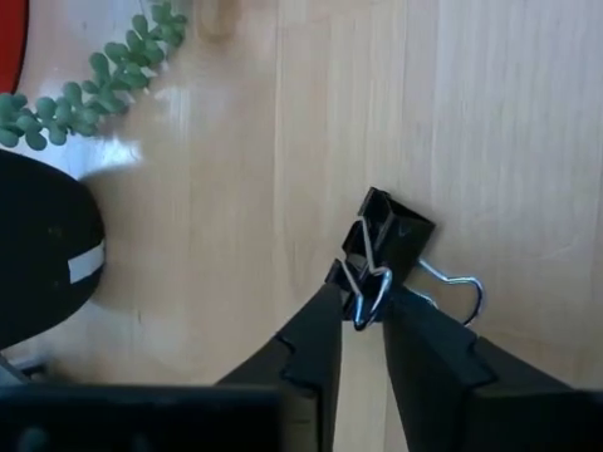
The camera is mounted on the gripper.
The camera is separated from the black binder clip at pixel (382, 251) by 106 millimeters.
The distance from the spot at (329, 355) to the spot at (319, 21) is 106 millimeters.
The range from the camera to the spot at (515, 274) is 97 millimeters.
A string stretched from the black binder clip at pixel (382, 251) to the spot at (264, 87) would measure 76 millimeters.
